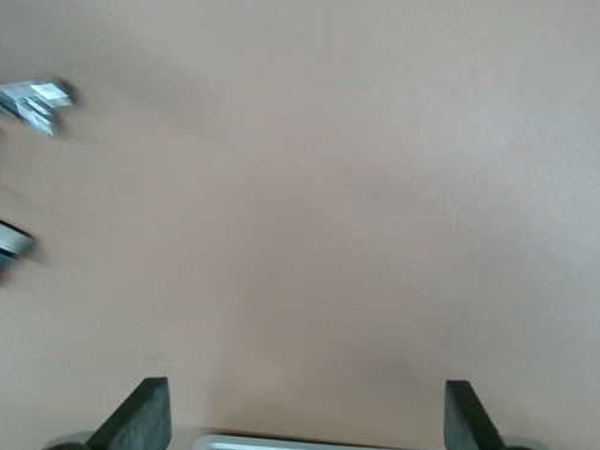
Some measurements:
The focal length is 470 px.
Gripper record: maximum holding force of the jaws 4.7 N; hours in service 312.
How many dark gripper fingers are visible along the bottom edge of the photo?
Two gripper fingers

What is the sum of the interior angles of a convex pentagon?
The interior angles of a convex pentagon sum to 540 degrees.

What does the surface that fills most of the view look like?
It is a plain, smooth surface of a beige or light brown colour.

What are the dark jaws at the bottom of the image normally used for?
Gripping and holding objects

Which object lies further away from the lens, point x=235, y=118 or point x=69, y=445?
point x=235, y=118

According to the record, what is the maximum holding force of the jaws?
The maximum holding force of the jaws is 4.7 N.

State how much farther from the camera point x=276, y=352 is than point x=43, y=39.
0.111 m

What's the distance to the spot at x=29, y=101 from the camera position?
0.378 m

